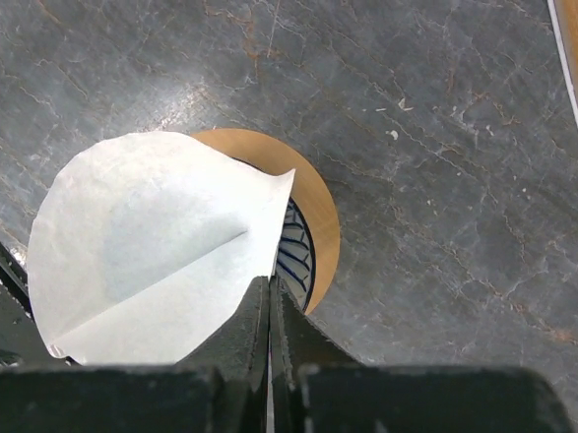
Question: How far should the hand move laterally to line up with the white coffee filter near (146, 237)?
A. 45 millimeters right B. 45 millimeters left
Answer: B

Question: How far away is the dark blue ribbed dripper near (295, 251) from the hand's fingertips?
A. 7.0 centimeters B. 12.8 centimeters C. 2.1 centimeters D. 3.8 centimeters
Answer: D

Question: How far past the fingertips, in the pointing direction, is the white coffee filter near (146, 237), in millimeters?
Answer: 18 millimeters

